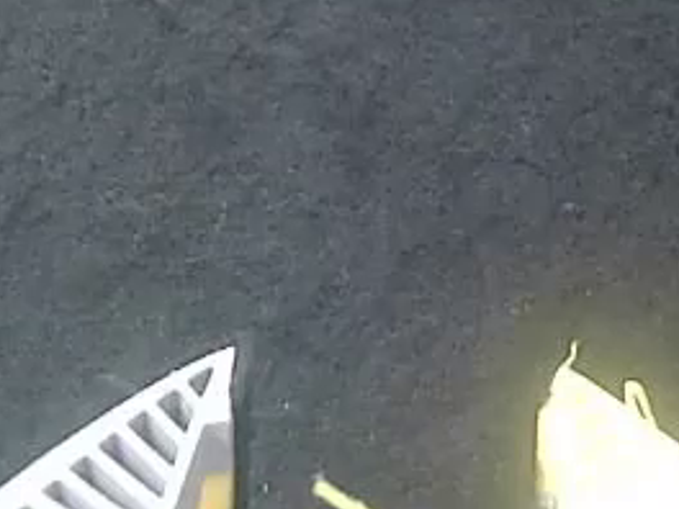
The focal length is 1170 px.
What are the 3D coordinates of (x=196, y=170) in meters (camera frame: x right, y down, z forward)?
(-0.027, -0.016, 0.223)

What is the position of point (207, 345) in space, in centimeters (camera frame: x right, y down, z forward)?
(-2.3, 1.6, 20.5)

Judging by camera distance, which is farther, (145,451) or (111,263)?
(111,263)

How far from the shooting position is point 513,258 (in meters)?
0.212

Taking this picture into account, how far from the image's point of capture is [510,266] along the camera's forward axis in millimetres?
211

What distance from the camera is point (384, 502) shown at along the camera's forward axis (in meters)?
0.192

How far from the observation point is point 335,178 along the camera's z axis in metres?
0.221

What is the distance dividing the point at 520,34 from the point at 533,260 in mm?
52

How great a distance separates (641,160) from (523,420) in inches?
2.27

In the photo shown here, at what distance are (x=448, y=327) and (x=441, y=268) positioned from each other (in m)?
0.012

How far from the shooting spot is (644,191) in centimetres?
21.7

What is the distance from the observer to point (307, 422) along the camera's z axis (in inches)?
7.82

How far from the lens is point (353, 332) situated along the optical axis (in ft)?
0.676

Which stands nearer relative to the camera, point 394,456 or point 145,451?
point 145,451

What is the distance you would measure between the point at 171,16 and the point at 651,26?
9.9 cm

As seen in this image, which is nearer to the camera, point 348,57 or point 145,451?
point 145,451

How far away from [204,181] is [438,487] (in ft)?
0.237

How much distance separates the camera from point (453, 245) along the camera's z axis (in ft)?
0.700

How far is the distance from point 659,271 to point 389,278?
0.048 m

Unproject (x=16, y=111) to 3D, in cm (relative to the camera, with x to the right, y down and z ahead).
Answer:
(-6.4, -2.8, 23.1)

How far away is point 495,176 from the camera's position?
8.66 inches
